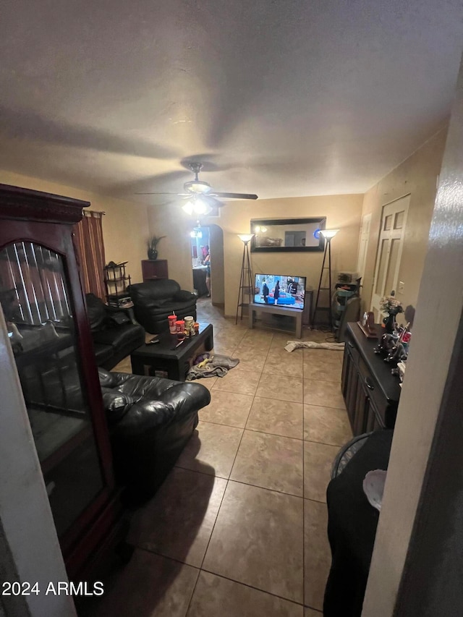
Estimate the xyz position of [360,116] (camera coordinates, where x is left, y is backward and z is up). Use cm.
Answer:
(-84, -162, 126)

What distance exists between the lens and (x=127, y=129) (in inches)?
71.5

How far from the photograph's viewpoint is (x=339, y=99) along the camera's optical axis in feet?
4.74

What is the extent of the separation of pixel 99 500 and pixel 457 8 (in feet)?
8.01

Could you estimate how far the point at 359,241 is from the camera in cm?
448

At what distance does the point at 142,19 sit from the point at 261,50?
489 mm

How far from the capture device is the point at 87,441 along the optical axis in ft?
3.76

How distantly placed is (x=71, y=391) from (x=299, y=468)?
1691mm

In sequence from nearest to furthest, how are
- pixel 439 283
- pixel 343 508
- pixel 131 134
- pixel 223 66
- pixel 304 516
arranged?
1. pixel 439 283
2. pixel 343 508
3. pixel 223 66
4. pixel 304 516
5. pixel 131 134

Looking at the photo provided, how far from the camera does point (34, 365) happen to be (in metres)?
0.94

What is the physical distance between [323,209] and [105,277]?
4118mm

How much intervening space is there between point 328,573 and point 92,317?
3.46m

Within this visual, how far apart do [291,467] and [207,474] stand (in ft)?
2.09

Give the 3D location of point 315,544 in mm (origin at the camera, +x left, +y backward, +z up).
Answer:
(-477, -1418, -1345)

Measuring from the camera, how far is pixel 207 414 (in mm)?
2469

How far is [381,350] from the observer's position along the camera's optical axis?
5.97 ft

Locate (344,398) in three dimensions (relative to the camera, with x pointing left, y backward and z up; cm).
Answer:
(-120, -264, -95)

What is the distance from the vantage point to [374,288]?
11.2 feet

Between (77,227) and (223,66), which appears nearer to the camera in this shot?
(223,66)

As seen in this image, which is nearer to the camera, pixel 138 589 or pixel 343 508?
pixel 343 508

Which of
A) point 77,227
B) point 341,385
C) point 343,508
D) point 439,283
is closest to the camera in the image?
point 439,283

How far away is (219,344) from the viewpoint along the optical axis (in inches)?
162

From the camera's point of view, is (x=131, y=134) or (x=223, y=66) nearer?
(x=223, y=66)
